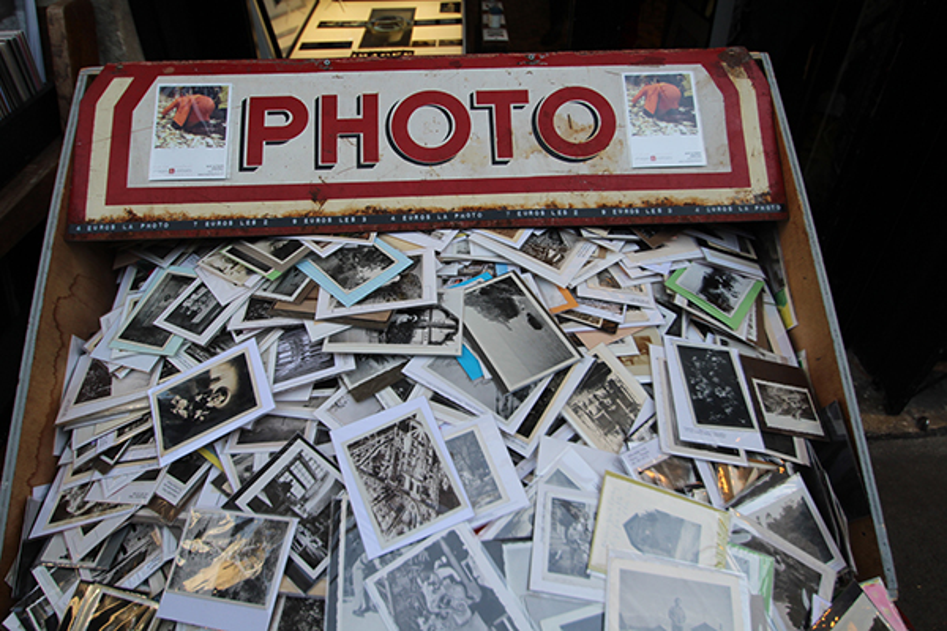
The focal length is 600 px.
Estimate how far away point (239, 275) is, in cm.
58.7
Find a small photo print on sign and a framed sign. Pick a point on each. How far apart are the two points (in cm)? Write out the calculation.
Small photo print on sign: at (190, 133), depth ≈ 60.0 cm
Framed sign: at (423, 144), depth ≈ 60.8 cm
Difference in the image plane ≈ 23.1 cm
Depth difference = 60.8 - 60.0 = 0.8 cm
Distance = √(difference in the image plane² + depth difference²) = √(23.1² + 0.8²) = 23.1 cm
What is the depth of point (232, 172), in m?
0.59
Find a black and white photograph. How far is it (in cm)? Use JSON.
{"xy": [400, 477], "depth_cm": 48.6}
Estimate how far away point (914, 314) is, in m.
0.77
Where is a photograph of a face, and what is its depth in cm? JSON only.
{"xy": [209, 401], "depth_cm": 52.3}
